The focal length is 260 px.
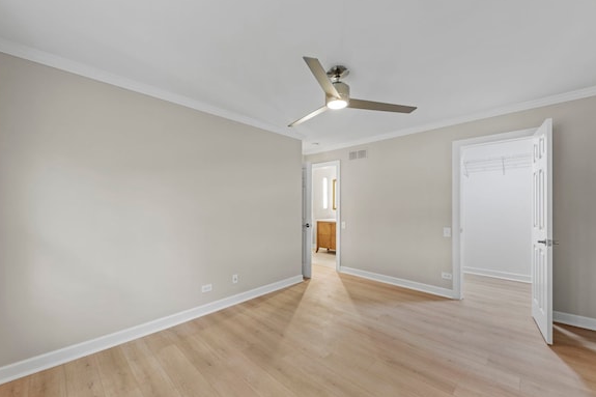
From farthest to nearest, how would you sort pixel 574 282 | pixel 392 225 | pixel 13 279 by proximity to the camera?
1. pixel 392 225
2. pixel 574 282
3. pixel 13 279

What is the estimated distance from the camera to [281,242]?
13.4 feet

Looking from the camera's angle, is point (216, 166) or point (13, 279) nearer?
point (13, 279)

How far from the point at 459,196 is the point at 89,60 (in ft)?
14.8

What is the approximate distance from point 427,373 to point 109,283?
291cm

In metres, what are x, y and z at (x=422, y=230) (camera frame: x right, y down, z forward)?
(1.95, 0.51, 4.05)

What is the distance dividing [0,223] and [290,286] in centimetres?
334

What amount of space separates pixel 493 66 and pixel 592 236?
219 cm

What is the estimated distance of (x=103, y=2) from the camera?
5.28 feet

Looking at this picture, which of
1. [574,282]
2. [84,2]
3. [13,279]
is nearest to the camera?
[84,2]

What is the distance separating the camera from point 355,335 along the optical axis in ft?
8.57

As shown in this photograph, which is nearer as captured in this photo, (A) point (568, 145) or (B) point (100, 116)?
(B) point (100, 116)

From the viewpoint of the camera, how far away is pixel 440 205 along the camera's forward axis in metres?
3.89

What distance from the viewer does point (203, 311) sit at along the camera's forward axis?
3.05 metres

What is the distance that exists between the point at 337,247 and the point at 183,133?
3.50 m

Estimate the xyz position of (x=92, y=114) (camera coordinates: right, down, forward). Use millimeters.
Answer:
(-1891, -768, 2337)

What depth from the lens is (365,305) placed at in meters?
3.39

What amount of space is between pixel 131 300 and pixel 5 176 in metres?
1.44

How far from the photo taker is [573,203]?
2.93 m

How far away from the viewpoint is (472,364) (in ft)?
7.05

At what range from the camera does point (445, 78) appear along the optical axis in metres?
2.56

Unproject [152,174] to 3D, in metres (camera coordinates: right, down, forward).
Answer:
(-1.54, -0.25, 2.68)

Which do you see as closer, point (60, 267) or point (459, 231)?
point (60, 267)
